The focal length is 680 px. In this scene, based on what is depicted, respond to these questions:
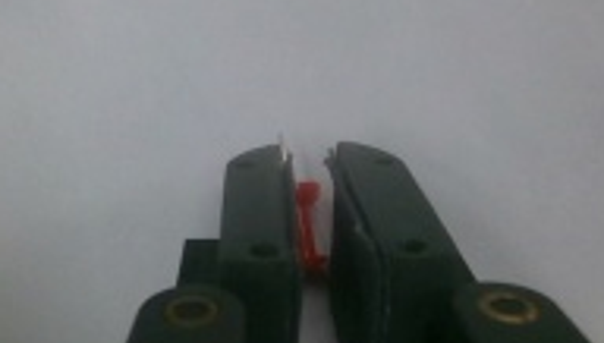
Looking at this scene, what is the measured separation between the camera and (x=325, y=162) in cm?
12.1

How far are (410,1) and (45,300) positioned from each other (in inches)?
3.42

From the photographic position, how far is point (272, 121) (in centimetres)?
12.4

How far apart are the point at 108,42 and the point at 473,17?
70 millimetres

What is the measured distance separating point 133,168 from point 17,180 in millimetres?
21

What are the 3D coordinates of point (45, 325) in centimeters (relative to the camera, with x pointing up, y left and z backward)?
(-2.6, 4.3, -11.0)

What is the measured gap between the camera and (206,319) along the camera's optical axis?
2.69 inches

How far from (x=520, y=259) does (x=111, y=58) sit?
82 mm

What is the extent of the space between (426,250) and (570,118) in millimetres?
61

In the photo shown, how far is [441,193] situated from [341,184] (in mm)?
32

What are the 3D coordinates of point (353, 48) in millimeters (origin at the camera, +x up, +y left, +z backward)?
(23, -10, -130)

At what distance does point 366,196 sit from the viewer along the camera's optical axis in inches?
3.43

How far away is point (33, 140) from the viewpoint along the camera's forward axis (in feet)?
0.404

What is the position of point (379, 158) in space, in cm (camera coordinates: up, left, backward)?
(0.2, -1.1, -9.7)

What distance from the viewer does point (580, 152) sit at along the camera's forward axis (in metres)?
0.122

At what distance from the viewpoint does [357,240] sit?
0.083m

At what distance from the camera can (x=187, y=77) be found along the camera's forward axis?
0.128 meters

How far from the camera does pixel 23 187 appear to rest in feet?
0.392
